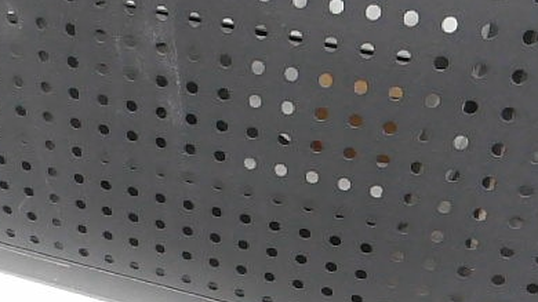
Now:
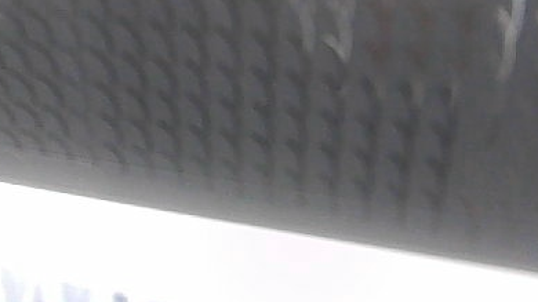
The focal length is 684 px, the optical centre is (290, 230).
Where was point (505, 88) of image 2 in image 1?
[415, 240]
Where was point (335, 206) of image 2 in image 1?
out of view
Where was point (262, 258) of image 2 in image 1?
out of view
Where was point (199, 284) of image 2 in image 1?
out of view
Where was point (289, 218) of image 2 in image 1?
out of view
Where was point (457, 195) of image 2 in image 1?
out of view
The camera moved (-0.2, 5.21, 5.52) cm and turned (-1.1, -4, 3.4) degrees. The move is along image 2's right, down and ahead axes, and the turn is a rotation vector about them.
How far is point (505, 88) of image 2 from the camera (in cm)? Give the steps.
Same point in image 1: (415, 240)
Lens distortion: small
Corrected for the turn = (415, 240) rotated by (1.1, 4, -3.4) degrees = (465, 218)
Shift in y = 218 - 88 = 130 px
Pixels from centre = 218 - 230 = -12 px
Depth = (focal length * move down - pixels from centre * move ahead) / shift = (684 * 5.21 - (-12) * 5.52) / 130 = (3563.64 - (-66.24)) / 130 = 3629.88 / 130 = 27.9 cm
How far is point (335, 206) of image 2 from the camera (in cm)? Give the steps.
Same point in image 1: out of view, so can't triangulate
Depth by eye: about 33.1 cm
